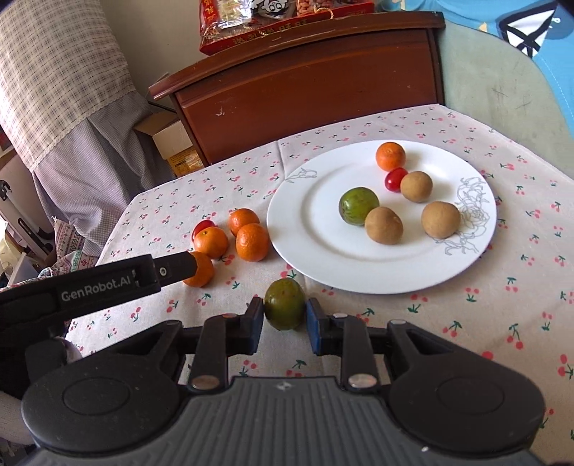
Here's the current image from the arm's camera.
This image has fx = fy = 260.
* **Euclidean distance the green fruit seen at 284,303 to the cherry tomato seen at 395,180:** 15.5 cm
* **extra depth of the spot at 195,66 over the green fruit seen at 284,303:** 18.7 cm
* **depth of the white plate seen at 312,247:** 20.0 cm
